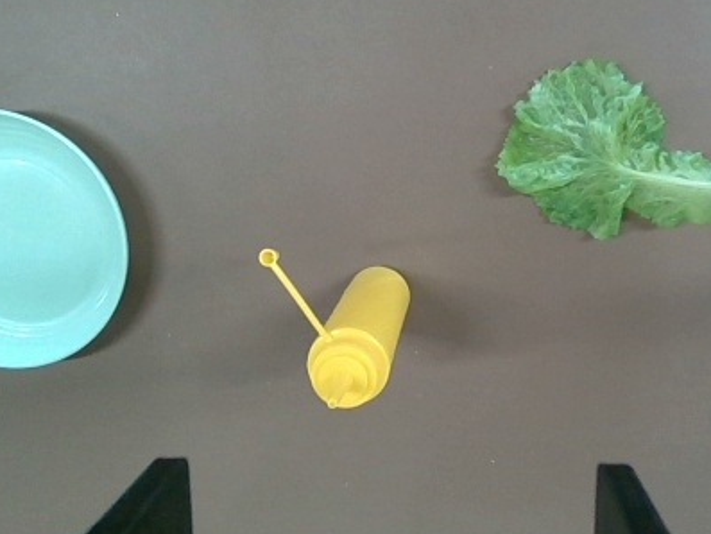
> Taking depth into account, what's the distance between pixel [625, 24] and pixel [613, 515]? Reply in plain English.
Around 41.6 cm.
> What depth does the camera see pixel [697, 470] at? Reply in plain English.
That's 53.2 cm.
> Relative to pixel [625, 24], how far back does pixel [393, 391] sit? Reply in plain English.
It's 10.3 cm deeper.
> Seen from the camera, which is farther off, pixel [63, 518] or pixel [25, 68]? Reply in plain English.
Pixel [63, 518] is the farther one.
